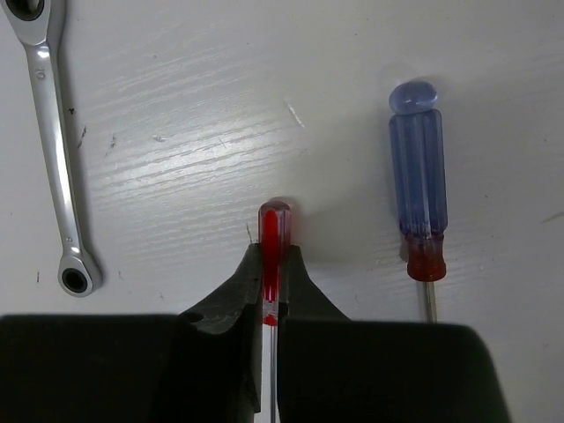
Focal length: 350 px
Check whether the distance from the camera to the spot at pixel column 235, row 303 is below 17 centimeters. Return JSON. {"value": true}
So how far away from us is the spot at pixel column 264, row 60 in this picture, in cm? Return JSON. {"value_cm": 12.8}
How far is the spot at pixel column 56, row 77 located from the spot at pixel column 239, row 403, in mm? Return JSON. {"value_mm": 144}
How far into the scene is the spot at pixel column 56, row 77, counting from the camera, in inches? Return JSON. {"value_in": 5.5}
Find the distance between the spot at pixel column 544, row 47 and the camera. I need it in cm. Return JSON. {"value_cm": 11.5}
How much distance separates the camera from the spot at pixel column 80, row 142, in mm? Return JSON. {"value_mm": 148}
